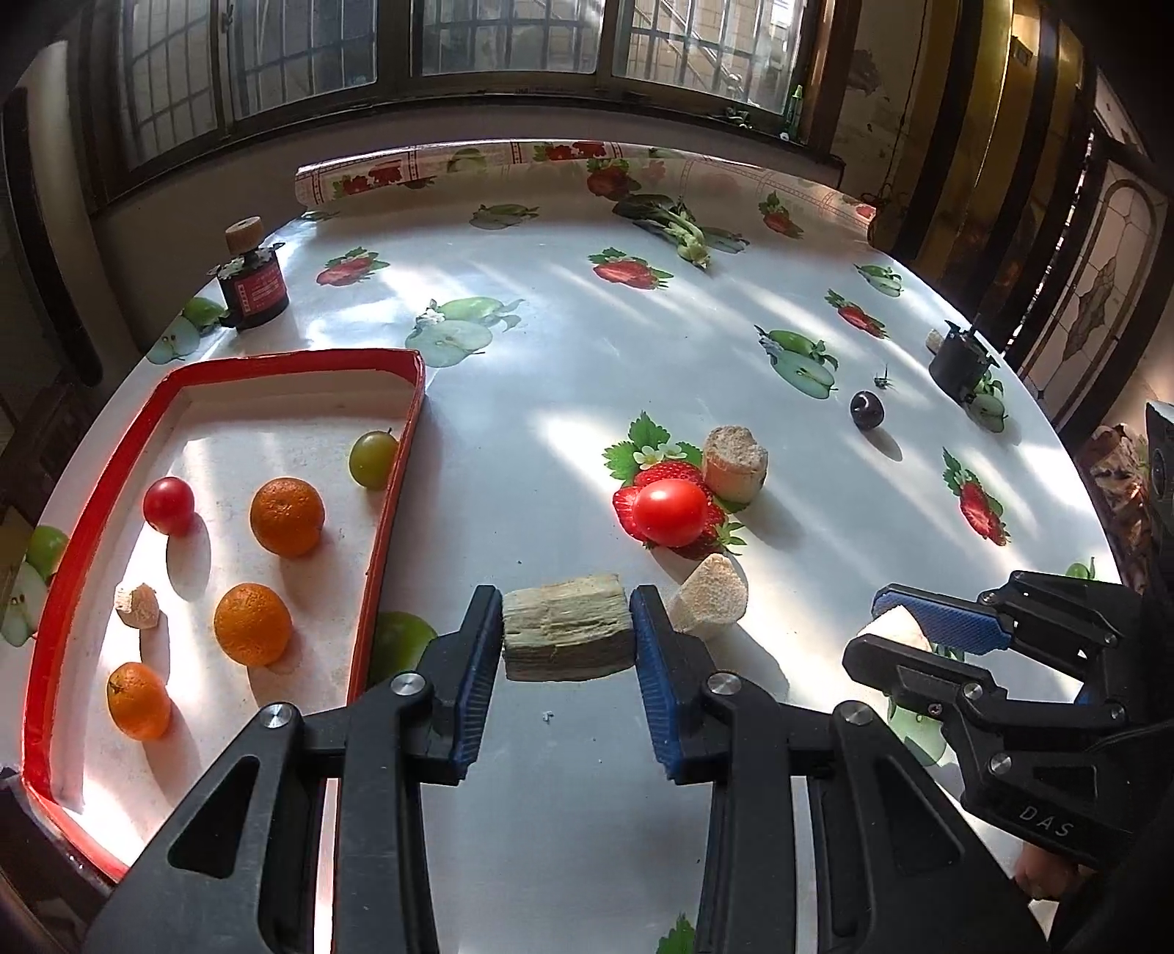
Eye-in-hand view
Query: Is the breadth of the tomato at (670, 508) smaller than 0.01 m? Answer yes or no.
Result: No.
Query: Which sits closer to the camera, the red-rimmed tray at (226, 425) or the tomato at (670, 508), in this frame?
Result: tomato
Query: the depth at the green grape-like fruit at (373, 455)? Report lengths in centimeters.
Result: 20.2
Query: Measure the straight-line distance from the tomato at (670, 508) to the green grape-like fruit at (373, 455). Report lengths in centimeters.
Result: 14.0
